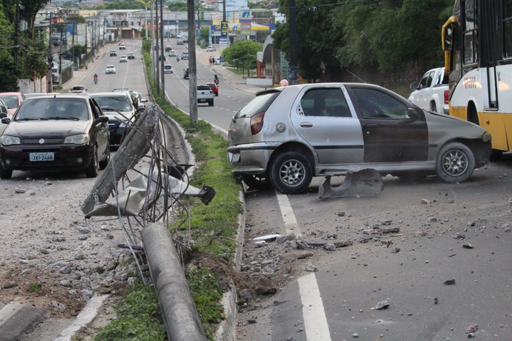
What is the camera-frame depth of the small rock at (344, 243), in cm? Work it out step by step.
Opposite edges: (334, 244), (353, 242)
Physical size across the view: about 19.8 cm
Apparent size = sqrt((353 - 334)^2 + (244 - 242)^2) = 19 px
Focal length: about 710 px
Distance = focal length * physical size / apparent size = 710 * 19.8 / 19 = 739.9 cm
